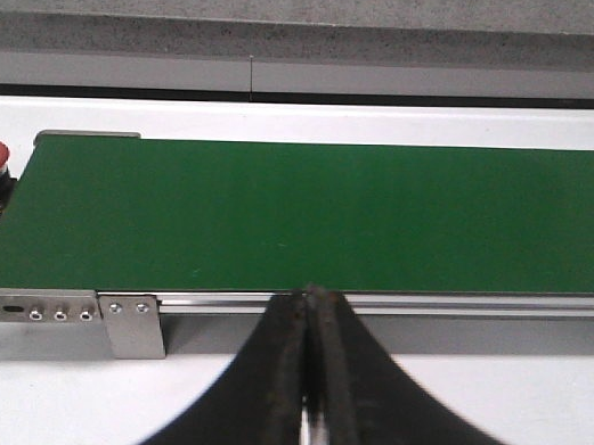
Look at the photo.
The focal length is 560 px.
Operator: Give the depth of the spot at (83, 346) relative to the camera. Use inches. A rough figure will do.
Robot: 15 in
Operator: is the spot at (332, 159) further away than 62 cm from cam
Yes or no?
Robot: No
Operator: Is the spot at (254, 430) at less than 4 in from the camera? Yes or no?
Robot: Yes
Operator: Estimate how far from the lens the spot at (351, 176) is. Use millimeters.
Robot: 425 mm
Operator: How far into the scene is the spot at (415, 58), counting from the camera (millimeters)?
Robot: 575 mm
